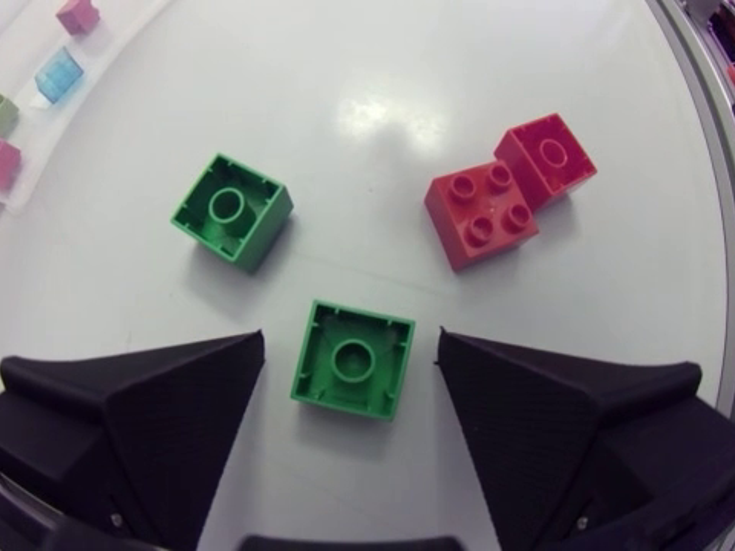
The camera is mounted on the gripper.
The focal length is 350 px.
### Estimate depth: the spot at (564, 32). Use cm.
16.8 cm

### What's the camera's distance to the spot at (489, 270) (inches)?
5.2 in

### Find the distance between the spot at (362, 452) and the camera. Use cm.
11.5 cm

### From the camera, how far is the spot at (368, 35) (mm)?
156 mm

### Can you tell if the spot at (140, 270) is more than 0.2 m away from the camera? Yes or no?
No

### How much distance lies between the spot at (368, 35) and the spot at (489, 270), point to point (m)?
0.138 m

